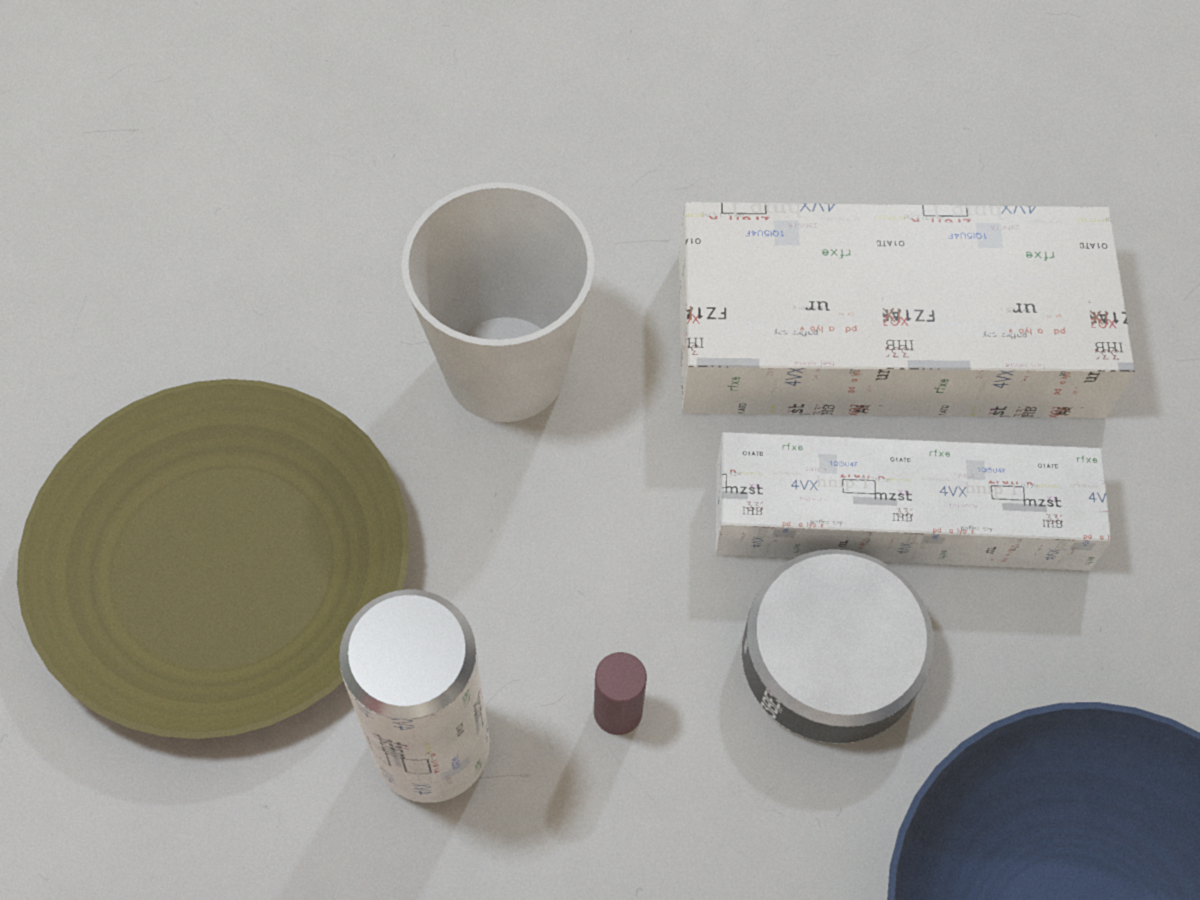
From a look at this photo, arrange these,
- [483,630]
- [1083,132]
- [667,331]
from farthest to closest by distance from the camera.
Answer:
[1083,132] → [667,331] → [483,630]

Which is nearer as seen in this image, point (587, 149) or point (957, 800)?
point (957, 800)

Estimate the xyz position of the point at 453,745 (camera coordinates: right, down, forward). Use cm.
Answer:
(-6.0, 12.1, 69.7)

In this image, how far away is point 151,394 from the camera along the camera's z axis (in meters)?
0.827

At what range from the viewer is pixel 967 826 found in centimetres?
74.7

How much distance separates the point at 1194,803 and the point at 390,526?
383 millimetres

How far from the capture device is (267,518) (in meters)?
0.821

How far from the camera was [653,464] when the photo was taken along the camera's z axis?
2.762ft

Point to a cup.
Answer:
[500, 292]

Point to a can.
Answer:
[837,646]

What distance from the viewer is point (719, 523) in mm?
802

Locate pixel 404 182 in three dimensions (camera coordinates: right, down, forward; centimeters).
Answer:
(-10.5, -14.4, 91.4)

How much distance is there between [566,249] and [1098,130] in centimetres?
33.0

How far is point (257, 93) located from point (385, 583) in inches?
12.30

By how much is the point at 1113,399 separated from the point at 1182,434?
4.6 cm

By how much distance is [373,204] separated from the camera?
0.907 m

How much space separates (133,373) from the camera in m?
0.860

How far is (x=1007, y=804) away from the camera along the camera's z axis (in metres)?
0.754

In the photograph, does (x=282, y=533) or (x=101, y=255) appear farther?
(x=101, y=255)
